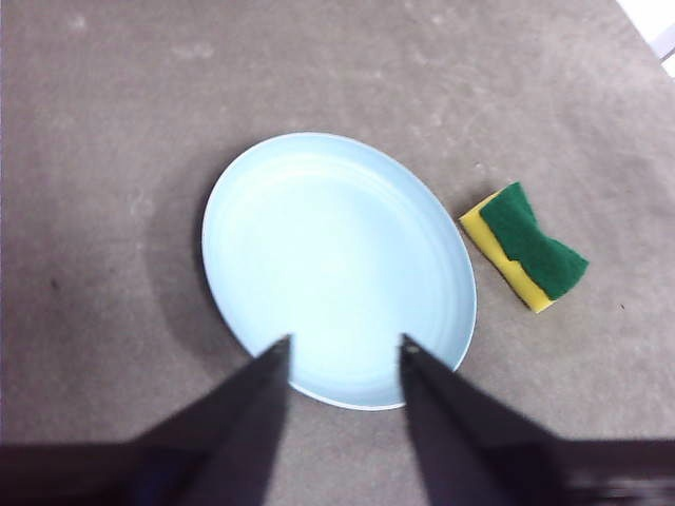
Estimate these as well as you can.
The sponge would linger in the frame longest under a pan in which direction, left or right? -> right
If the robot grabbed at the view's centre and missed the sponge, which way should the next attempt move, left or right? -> right
